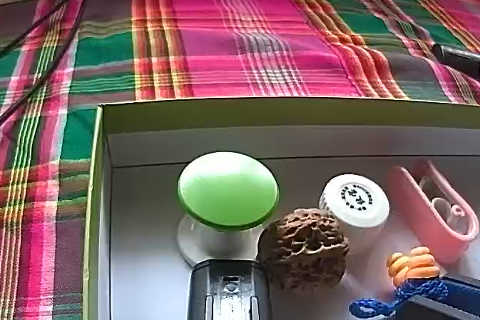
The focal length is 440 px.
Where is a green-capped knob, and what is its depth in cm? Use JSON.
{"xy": [226, 191], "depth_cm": 14.3}
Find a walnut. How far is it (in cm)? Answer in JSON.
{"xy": [301, 252], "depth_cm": 13.9}
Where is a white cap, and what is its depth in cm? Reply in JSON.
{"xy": [356, 201], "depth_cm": 16.1}
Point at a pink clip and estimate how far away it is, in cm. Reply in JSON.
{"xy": [443, 223], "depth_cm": 16.1}
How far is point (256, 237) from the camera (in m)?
0.152
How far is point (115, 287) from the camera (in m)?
0.152
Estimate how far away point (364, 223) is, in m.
0.155
